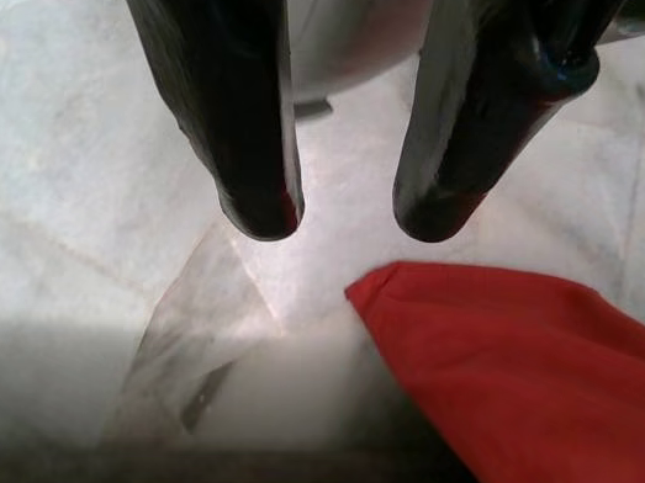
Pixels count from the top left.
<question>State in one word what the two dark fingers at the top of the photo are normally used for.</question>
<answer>Gripping</answer>
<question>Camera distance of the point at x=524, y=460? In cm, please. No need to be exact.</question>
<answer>The distance between the camera and the point at x=524, y=460 comes out to 32 centimeters.</answer>
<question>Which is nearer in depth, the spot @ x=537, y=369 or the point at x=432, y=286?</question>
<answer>In the comparison between the spot @ x=537, y=369 and the point at x=432, y=286, the closer to the camera is the spot @ x=537, y=369.</answer>
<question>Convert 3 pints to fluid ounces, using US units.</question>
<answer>Three US pints equal 48 US fluid ounces.</answer>
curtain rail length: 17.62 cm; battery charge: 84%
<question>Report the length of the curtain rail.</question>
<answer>The curtain rail is 17.62 cm long.</answer>
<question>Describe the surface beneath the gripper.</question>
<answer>It is a pale, marble-like surface with grey and brownish markings.</answer>
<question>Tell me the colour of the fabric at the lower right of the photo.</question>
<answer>The fabric is red.</answer>
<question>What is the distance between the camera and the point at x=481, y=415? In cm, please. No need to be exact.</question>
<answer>Relative to the camera, the point at x=481, y=415 sits at a depth of 37 centimeters.</answer>
